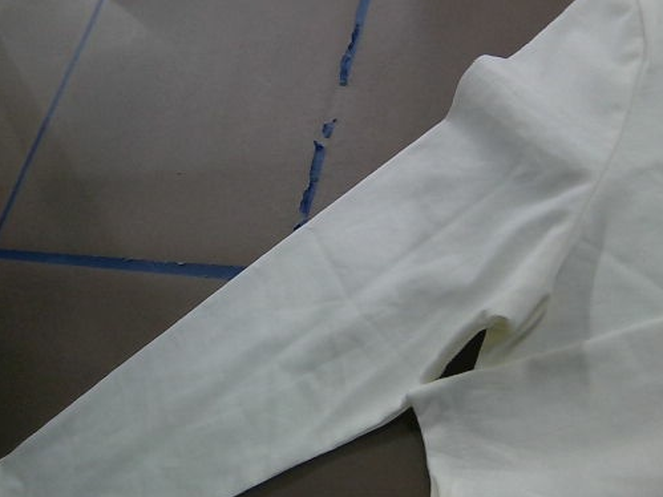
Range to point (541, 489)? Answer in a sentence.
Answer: The estimated depth of point (541, 489) from the camera is 26.2 centimeters.
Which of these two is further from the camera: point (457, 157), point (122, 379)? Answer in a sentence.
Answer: Between point (122, 379) and point (457, 157), the one that lies farther from the camera is point (122, 379).
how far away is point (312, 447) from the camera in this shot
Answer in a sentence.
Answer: Point (312, 447) has a depth from the camera of 33.7 centimeters.
